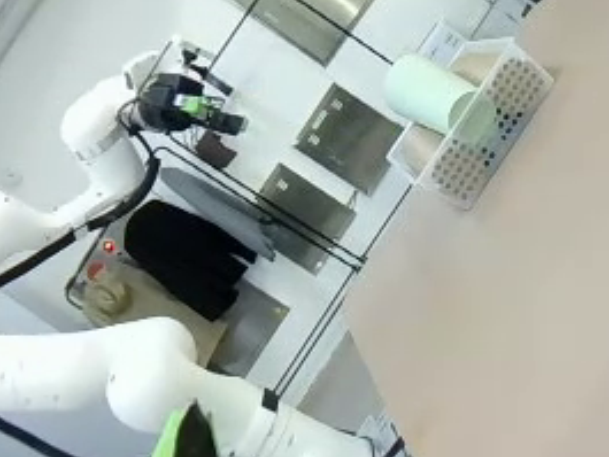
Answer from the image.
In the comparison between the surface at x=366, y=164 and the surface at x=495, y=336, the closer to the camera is the surface at x=495, y=336.
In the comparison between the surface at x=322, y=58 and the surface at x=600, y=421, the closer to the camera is the surface at x=600, y=421.
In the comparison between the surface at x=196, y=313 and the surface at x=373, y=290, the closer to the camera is the surface at x=373, y=290.
